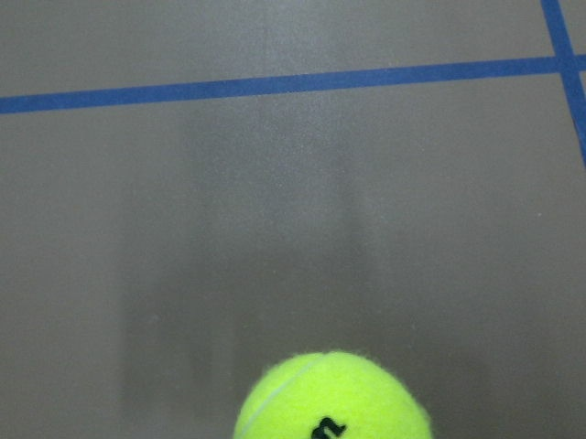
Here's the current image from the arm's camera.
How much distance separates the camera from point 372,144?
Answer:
21.5 cm
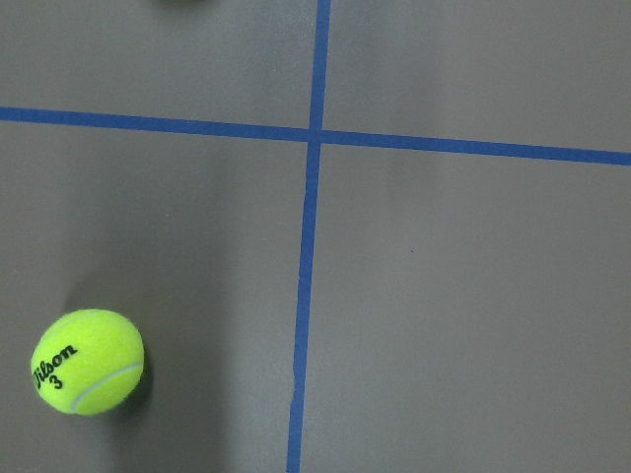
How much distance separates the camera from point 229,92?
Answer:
34.6 cm
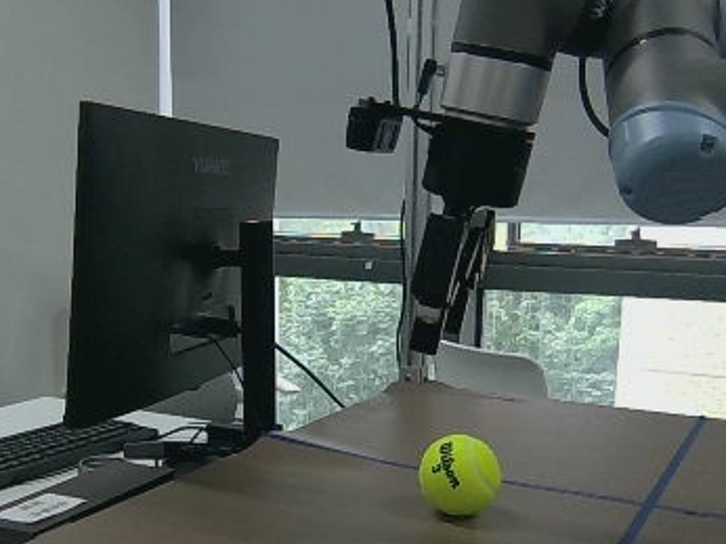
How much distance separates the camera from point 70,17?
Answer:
250.5 cm
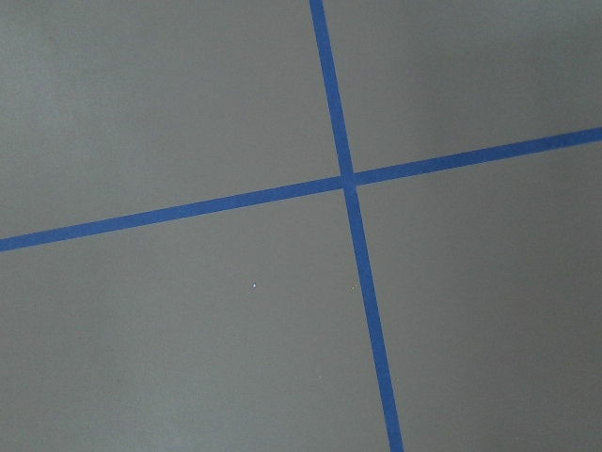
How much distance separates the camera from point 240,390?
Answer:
35.2 cm
